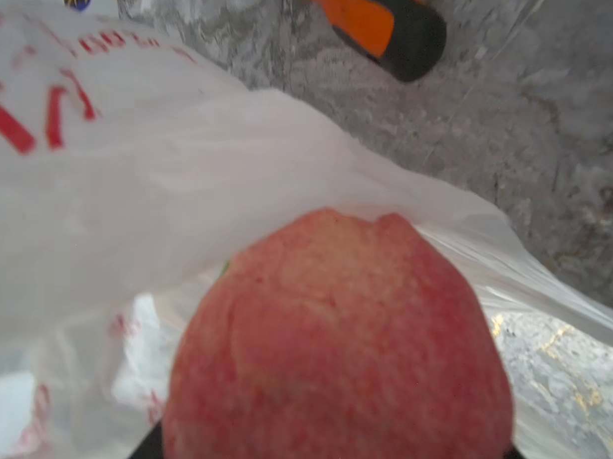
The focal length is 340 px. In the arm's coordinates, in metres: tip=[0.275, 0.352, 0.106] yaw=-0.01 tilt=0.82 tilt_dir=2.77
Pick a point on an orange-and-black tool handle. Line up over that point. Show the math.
Orange-and-black tool handle: pixel (360, 10)
Spot straight below the gripper: (469, 277)
Offset right in the picture ≈ -0.041 m
Offset up in the picture ≈ 0.112 m
Picture right, in the arm's axes = (cos(yaw), sin(yaw)) = (cos(-0.01), sin(-0.01)) = (1.000, -0.010)
Picture up, in the arm's axes = (-sin(yaw), cos(yaw)) = (0.010, 1.000)
Move = offset right * picture right + offset up * picture up = -0.041 * (1.000, -0.010) + 0.112 * (0.010, 1.000) = (-0.040, 0.112) m
Target = tip + move = (0.275, 0.352) + (-0.040, 0.112) = (0.235, 0.464) m
Distance to move = sqrt((-0.040)^2 + 0.112^2) = 0.119 m
Lined up before moving (within 0.02 m)? 0.119 >= 0.02, so no
